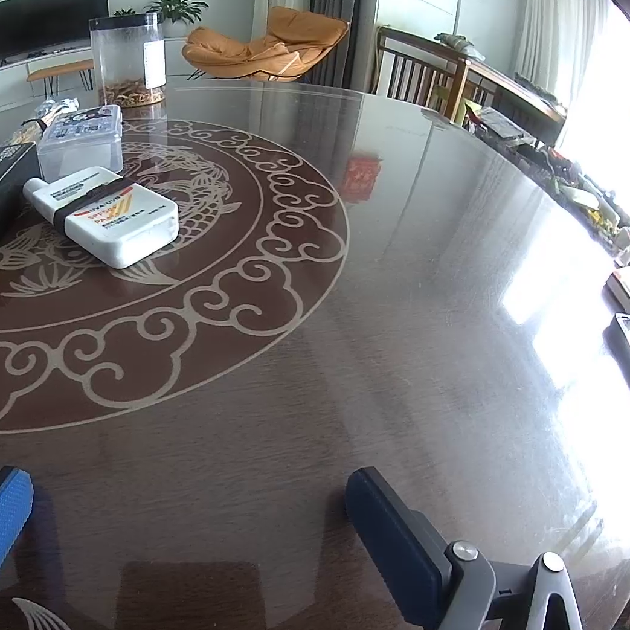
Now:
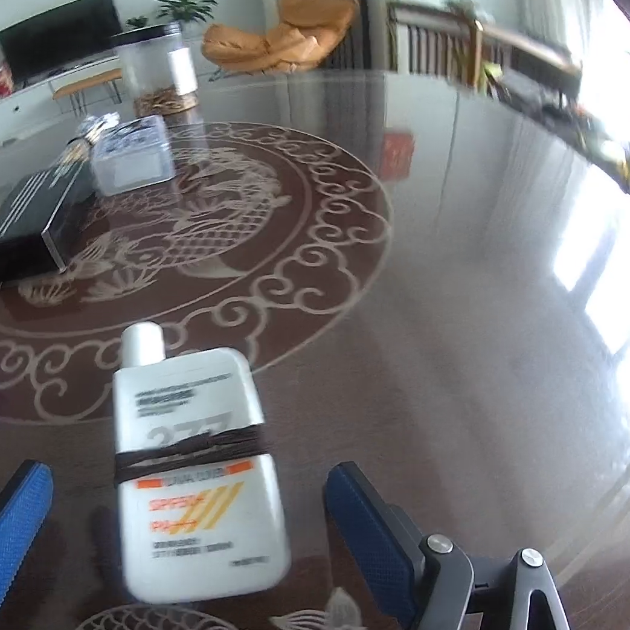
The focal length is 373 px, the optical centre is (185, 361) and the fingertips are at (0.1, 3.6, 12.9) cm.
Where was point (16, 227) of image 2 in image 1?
out of view
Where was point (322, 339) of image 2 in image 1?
[255, 364]
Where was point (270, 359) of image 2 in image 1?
[194, 382]
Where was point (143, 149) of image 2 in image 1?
[94, 138]
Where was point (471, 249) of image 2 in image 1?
[422, 281]
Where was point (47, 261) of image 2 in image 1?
out of view
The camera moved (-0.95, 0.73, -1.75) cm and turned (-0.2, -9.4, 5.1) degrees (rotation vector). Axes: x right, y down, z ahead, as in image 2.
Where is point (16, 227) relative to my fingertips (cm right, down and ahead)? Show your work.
Match in image 1: out of view, so can't triangulate
Estimated depth ≈ 21.2 cm
Right of the camera ≈ -10.9 cm
Down from the camera ≈ -8.7 cm
From the fingertips = (right, down, depth) - fingertips = (-10.9, -8.7, 21.2) - (0.1, 3.6, 12.9) = (-11.0, -12.3, 8.3) cm
If I closed now, would that point be between the fingertips? no
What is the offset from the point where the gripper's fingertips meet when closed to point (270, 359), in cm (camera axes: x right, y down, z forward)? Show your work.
Match in image 1: (194, 382)
Lens distortion: small
With the camera's turn undone = (194, 382) rotated by (0.2, 9.4, -5.1) degrees = (258, 377)
Parallax in y = 377 - 359 = 18 px
Pixels from centre = 377 - 361 = 16 px
Depth = (focal length × move down - pixels from centre × move ahead) / parallax = (373 × 0.73 - 16 × (-1.75)) / 18 = (272.29 - (-28)) / 18 = 300.29 / 18 = 16.7 cm
Right of the camera = (x - centre x) × depth / focal length = (270 - 185) × 16.7 / 373 = 3.8 cm
Down from the camera = (y - centre y) × depth / focal length = (359 - 361) × 16.7 / 373 = -0.1 cm
From the fingertips = (right, down, depth) - fingertips = (3.8, -0.1, 16.7) - (0.1, 3.6, 12.9) = (3.7, -3.7, 3.8) cm
If I closed now, would that point be between the fingertips? no
